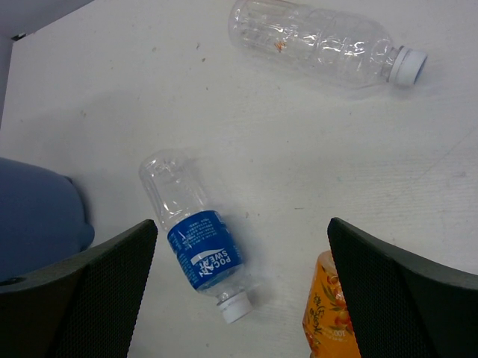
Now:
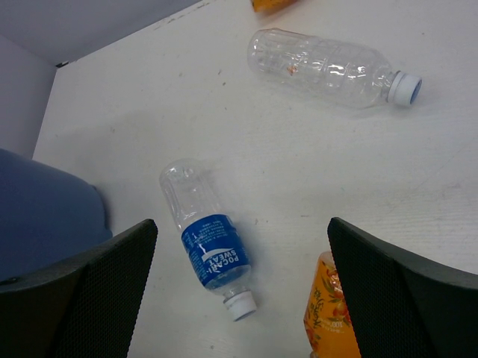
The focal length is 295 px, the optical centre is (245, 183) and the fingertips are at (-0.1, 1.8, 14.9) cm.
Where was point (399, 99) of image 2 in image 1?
[402, 79]
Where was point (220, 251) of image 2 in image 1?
[210, 253]
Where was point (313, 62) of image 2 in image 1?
[304, 36]
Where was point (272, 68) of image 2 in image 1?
[257, 44]
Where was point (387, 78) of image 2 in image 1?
[388, 55]
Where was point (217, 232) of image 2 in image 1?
[206, 231]
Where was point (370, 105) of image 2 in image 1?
[368, 84]
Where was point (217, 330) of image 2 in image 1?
[213, 330]
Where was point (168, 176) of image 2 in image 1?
[148, 169]
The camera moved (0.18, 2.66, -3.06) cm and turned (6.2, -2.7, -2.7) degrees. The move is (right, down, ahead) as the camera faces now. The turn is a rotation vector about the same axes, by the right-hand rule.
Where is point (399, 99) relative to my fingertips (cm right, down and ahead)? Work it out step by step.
Same point in image 1: (402, 79)
Lens distortion: small
Corrected for the turn = (402, 79) rotated by (-6.2, 2.7, 2.7) degrees = (419, 119)
Shift in x = 419 - 399 = 20 px
Pixels from centre = 419 - 245 = 174 px
Depth = (focal length * move right - pixels from centre * move ahead) / shift = (295 * 0.18 - 174 * (-3.06)) / 20 = (53.1 - (-532.44)) / 20 = 585.54 / 20 = 29.3 cm
Right of the camera ~ 15.6 cm
Down from the camera ~ -8.4 cm
Offset = (right, down, depth) - fingertips = (15.6, -8.4, 29.3) - (-0.1, 1.8, 14.9) = (15.7, -10.2, 14.4) cm
Is that point where the fingertips would close? no
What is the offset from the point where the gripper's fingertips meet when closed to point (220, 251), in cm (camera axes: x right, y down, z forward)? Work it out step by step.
Same point in image 1: (210, 253)
Lens distortion: small
Corrected for the turn = (210, 253) rotated by (-6.2, 2.7, 2.7) degrees = (219, 286)
Shift in y = 286 - 251 = 35 px
Pixels from centre = 286 - 183 = 103 px
Depth = (focal length * move down - pixels from centre * move ahead) / shift = (295 * 2.66 - 103 * (-3.06)) / 35 = (784.7 - (-315.18)) / 35 = 1099.88 / 35 = 31.4 cm
Right of the camera = (x - centre x) * depth / focal length = (220 - 245) * 31.4 / 295 = -2.7 cm
Down from the camera = (y - centre y) * depth / focal length = (251 - 183) * 31.4 / 295 = 7.2 cm
Offset = (right, down, depth) - fingertips = (-2.7, 7.2, 31.4) - (-0.1, 1.8, 14.9) = (-2.6, 5.4, 16.5) cm
Is that point where the fingertips would close? no
